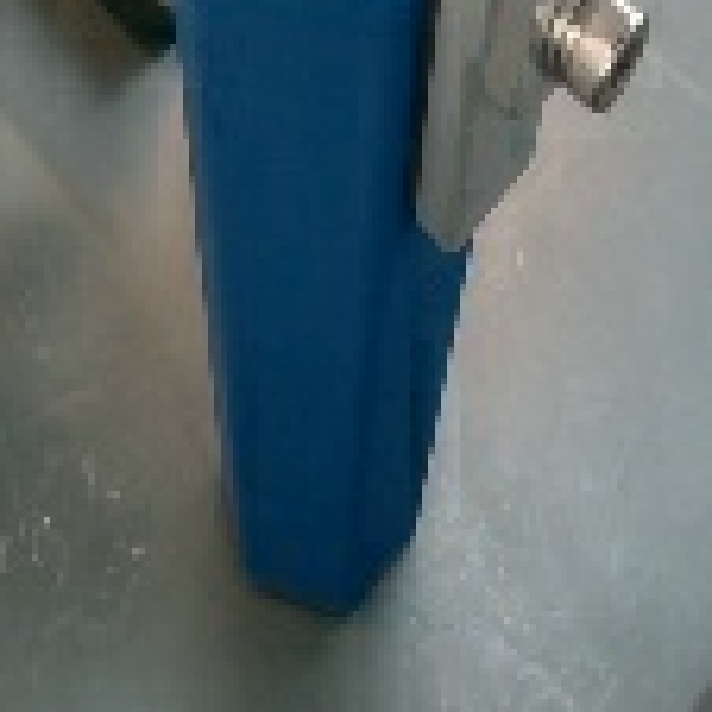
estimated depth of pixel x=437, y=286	170mm
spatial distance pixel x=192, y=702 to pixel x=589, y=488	105mm
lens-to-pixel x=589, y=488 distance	254mm
